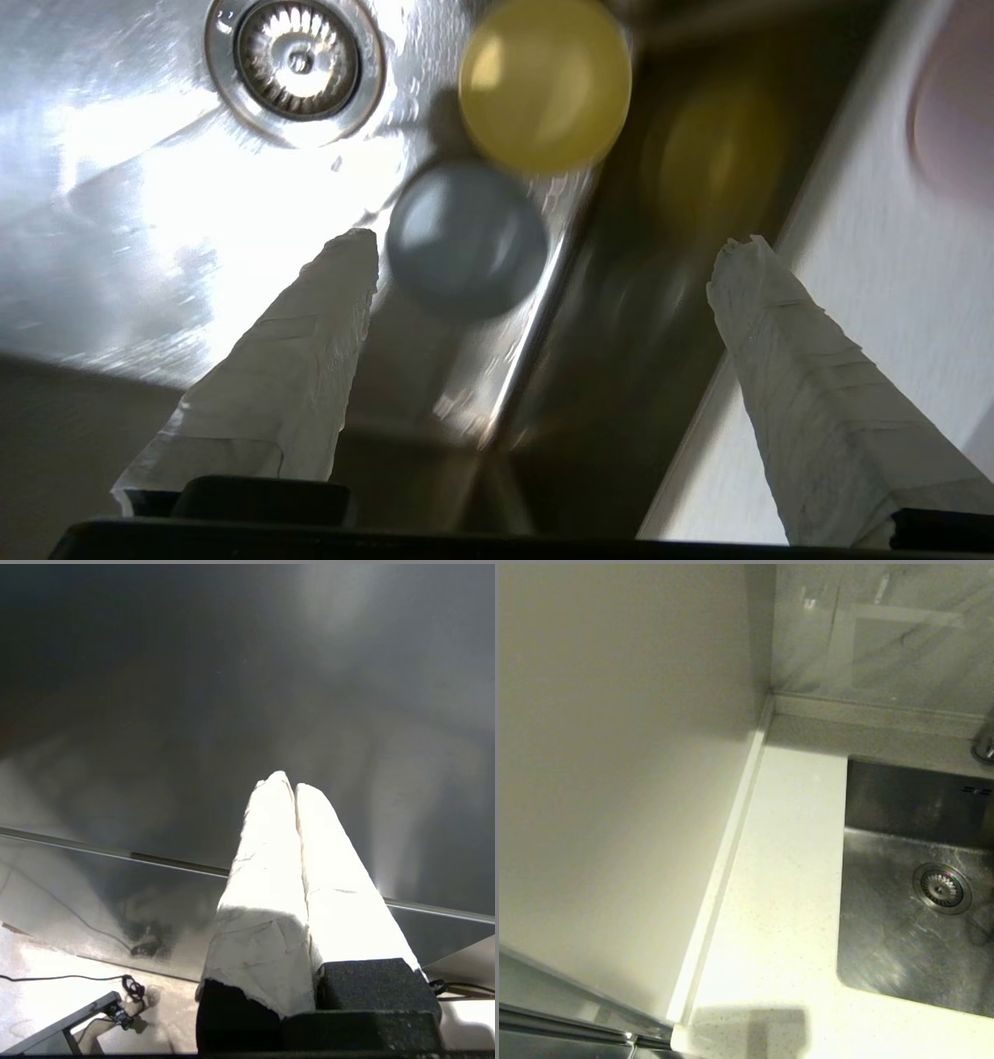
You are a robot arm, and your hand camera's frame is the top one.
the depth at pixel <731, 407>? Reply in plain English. The camera sees pixel <731, 407> at a depth of 24.3 cm.
